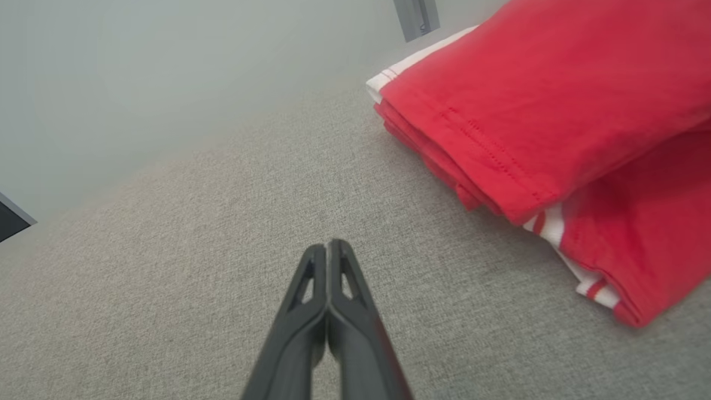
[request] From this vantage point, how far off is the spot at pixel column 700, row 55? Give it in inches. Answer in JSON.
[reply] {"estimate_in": 5.7}
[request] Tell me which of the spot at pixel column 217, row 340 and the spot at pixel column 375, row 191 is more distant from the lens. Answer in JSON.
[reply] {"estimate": "spot at pixel column 375, row 191"}
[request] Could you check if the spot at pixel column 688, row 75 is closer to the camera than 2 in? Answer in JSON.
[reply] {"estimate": false}
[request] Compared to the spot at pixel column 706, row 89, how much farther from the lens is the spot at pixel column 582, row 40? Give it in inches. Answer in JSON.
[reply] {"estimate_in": 1.7}
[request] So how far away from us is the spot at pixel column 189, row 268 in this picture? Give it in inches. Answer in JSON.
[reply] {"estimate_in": 10.3}
